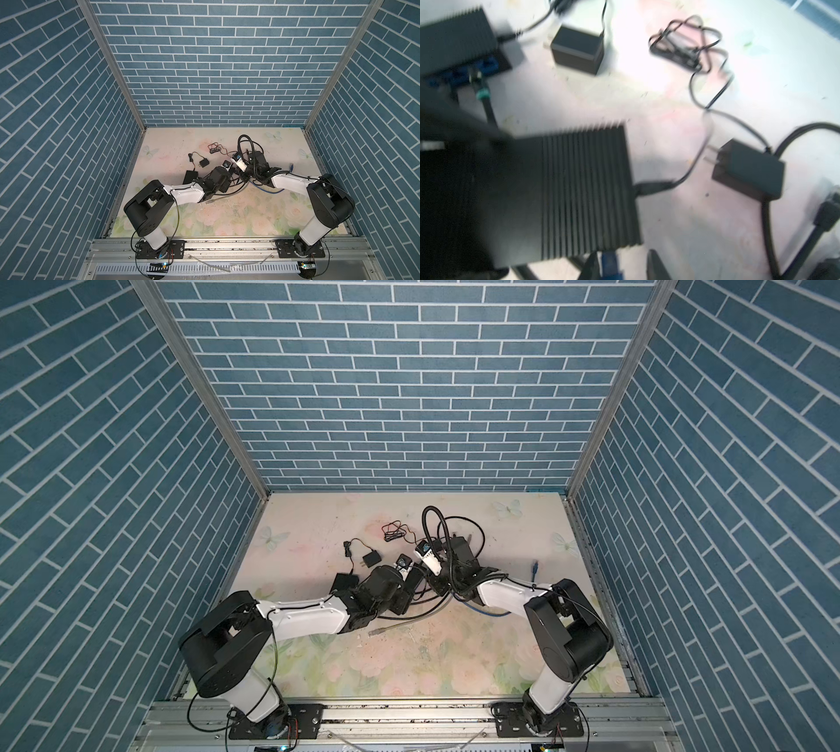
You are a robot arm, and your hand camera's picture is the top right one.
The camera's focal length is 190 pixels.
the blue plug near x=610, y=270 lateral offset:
Left: 5 mm.
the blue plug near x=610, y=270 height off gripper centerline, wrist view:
Down: 12 mm.
